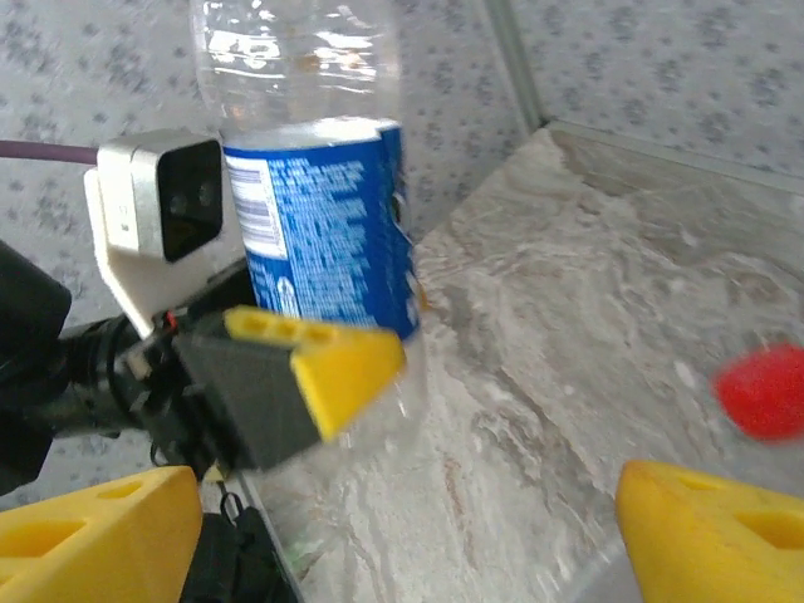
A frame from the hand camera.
A curtain drawn across the picture starting from the left side would cover which first, the bottle at (x=299, y=74) or the red cap at (x=760, y=388)?
the bottle

A hand sweeping in sideways from the right side of the frame would come level with which one first, the bottle at (x=299, y=74) or the red cap at (x=760, y=388)?
the red cap

